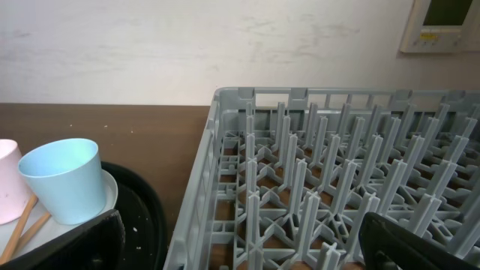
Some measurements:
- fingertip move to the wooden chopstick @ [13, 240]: Left 23 centimetres, down 13 centimetres and forward 11 centimetres.
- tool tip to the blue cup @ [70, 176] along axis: 14 centimetres.
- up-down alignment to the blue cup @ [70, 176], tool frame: Down 7 centimetres.
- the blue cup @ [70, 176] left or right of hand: Left.
